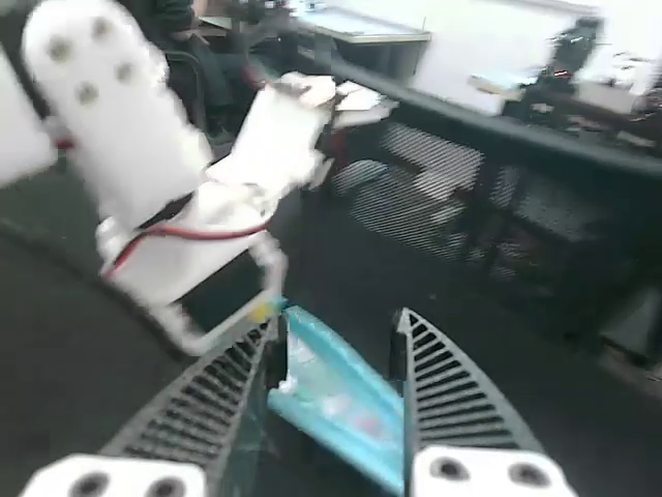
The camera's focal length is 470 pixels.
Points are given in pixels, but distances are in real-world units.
measured distance the spot at pixel (392,405) to the spot at pixel (633,225) ... 29.3cm
true distance the spot at pixel (386,347) to the spot at pixel (477,203) ... 21.0cm
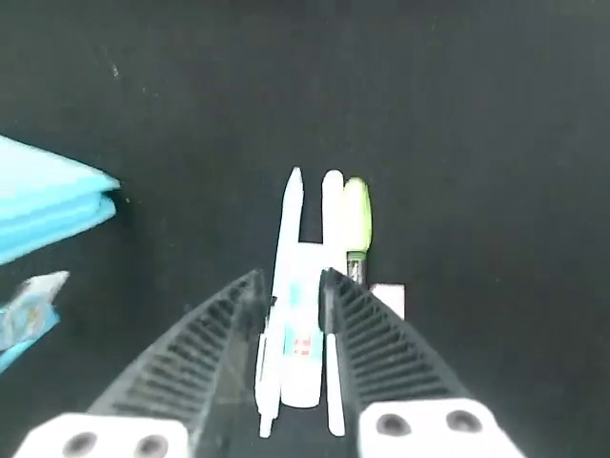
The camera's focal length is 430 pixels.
measured distance the green highlighter at (356,216) to the plain white pen at (332,206) ... 1.7cm
true distance the spot at pixel (31,256) to the spot at pixel (529,32) ... 36.3cm
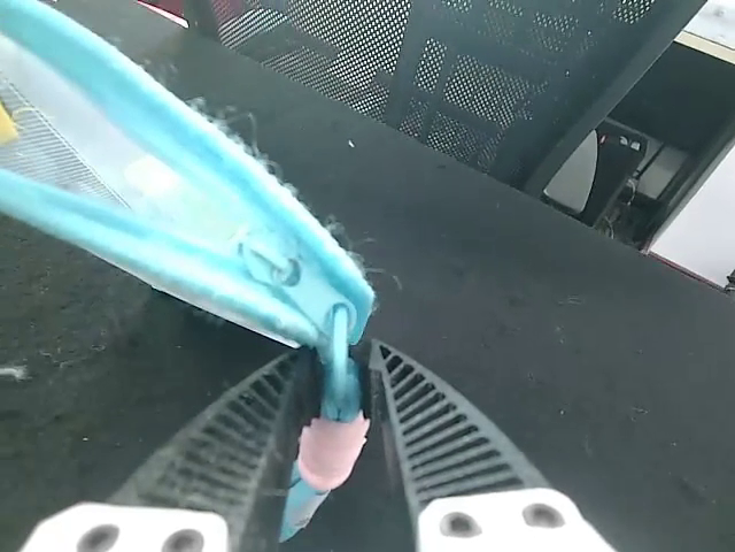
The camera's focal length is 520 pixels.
measured distance the spot at pixel (312,35) to the spot at pixel (379,170) ... 17.5cm
true distance the spot at pixel (681,485) to the spot at pixel (357,411) ... 22.2cm
